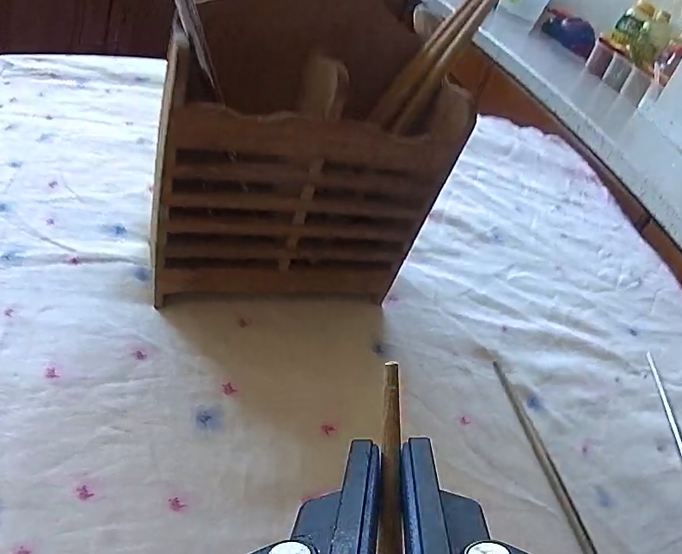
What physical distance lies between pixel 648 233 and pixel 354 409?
51.9 centimetres

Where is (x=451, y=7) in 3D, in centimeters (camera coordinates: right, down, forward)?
(22.8, -59.5, 103.8)

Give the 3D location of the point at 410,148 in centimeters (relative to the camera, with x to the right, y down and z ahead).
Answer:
(3.3, -6.3, 25.2)

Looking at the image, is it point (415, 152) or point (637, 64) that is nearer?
point (415, 152)

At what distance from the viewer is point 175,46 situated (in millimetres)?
202

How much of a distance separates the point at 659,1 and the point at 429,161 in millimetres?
1306

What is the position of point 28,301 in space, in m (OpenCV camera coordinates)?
(-0.164, 0.010, 0.244)

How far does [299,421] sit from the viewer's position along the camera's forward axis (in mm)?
247

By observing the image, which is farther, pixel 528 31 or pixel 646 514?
pixel 528 31

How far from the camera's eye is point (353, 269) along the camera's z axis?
30.3cm

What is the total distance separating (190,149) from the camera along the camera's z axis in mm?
218

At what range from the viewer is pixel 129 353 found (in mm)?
244

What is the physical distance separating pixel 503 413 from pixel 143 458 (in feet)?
0.647

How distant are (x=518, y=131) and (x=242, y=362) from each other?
52.5cm

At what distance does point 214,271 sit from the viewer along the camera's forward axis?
10.64 inches

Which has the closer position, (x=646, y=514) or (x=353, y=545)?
(x=353, y=545)

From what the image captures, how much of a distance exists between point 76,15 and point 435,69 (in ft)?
3.783

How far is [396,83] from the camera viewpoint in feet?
0.921

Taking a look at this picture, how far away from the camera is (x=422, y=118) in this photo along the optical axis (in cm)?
27.3

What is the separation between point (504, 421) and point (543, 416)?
0.032m

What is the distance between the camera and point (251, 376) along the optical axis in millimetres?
257

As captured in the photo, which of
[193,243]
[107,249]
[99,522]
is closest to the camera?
[99,522]

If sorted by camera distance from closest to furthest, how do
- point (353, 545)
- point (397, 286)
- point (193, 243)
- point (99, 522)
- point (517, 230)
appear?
point (353, 545) → point (99, 522) → point (193, 243) → point (397, 286) → point (517, 230)
